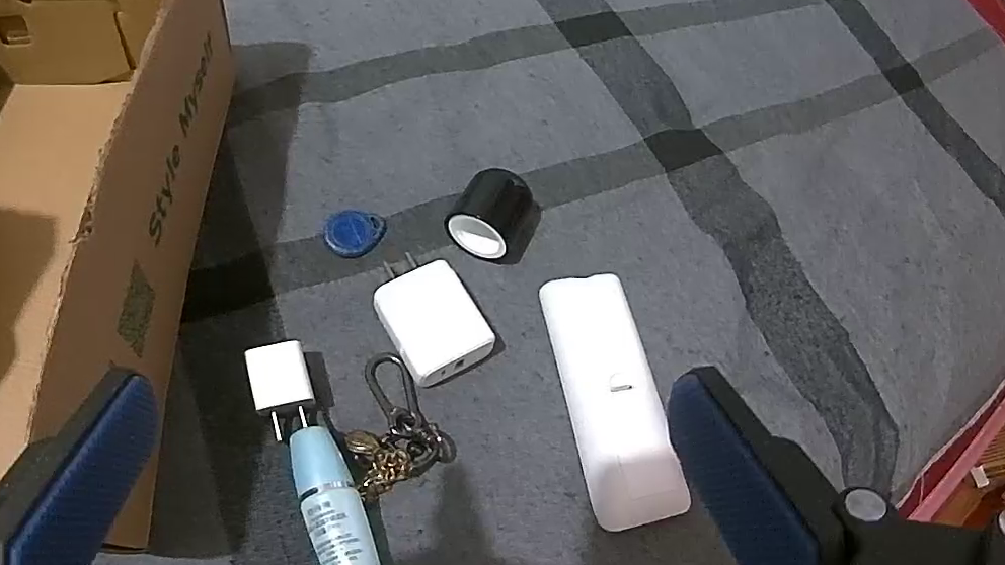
Counting sideways only, which of the black tape roll at (490, 216) or the small white plug at (278, 383) sits farther from the right side of the frame?
=> The small white plug
If a horizontal line sweeps up the photo from its bottom edge, which would it touch first, the blue key fob at (343, 231) or the small white plug at (278, 383)?
=> The small white plug
If a person has spotted the black tape roll at (490, 216), is looking rightward in the picture the right advice for finding the pale blue bottle at (338, 514)?
=> No
With y measured upward from the image's bottom edge, which of the small white plug at (278, 383) or the pale blue bottle at (338, 514) comes first when sorting by y descending?
=> The small white plug
